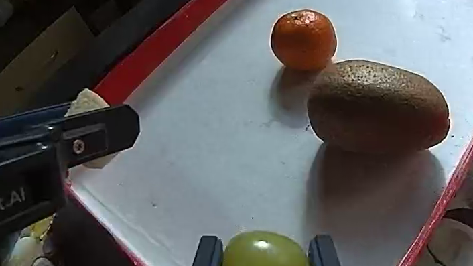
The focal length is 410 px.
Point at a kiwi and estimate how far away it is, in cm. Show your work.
Location: (373, 108)
Endpoints: (308, 97), (449, 121)
Size in pixels = sqrt((449 - 308)^2 + (121 - 97)^2) = 143 px
True size ≈ 6.0 cm
Distance from the camera = focal length * true size / size in pixels = 410 * 6.0 / 143 = 17.2 cm
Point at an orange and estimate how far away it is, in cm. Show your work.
Location: (302, 35)
Endpoints: (271, 40), (335, 40)
Size in pixels = 335 - 271 = 64 px
True size ≈ 3.5 cm
Distance from the camera = focal length * true size / size in pixels = 410 * 3.5 / 64 = 22.4 cm
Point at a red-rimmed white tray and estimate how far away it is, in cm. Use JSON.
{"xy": [228, 156], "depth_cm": 21.2}
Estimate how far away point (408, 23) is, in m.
0.235
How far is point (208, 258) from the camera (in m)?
0.105
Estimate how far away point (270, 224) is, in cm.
18.2
